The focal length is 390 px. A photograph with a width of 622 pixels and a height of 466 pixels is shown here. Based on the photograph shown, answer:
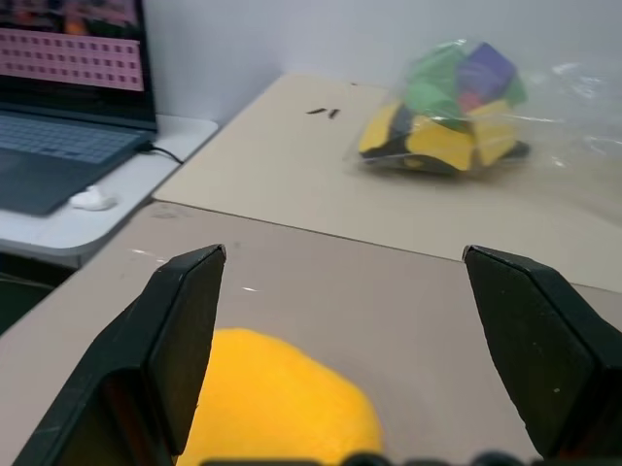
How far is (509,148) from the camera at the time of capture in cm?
36.6

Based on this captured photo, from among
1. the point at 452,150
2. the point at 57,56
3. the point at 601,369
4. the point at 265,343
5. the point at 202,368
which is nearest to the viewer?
the point at 601,369

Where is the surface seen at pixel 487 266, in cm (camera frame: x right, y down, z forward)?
(4.2, 0.8, 9.2)

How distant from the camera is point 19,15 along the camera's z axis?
58.5 cm

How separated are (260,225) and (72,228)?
0.251 meters

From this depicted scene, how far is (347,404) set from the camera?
0.155 m

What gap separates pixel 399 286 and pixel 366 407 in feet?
0.399

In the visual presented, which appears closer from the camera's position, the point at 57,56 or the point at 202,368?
the point at 202,368

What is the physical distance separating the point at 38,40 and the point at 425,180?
63.3cm

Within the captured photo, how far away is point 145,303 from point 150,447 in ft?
0.080

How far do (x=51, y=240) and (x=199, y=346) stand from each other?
414 millimetres

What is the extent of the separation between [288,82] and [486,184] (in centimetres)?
34.3

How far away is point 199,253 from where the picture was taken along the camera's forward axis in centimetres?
9.3

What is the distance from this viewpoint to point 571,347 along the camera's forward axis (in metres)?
0.063

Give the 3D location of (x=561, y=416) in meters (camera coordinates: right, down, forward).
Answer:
(0.043, 0.032, 0.065)

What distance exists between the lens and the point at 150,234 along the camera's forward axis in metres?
0.294

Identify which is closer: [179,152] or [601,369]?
[601,369]

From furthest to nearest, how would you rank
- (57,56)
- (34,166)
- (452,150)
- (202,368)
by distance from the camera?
(57,56), (34,166), (452,150), (202,368)

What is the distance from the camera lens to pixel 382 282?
270mm

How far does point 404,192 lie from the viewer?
366mm

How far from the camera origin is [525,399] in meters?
0.076

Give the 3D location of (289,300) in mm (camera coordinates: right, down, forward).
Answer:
(-15, 43, 252)

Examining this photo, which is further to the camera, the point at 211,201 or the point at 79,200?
the point at 79,200
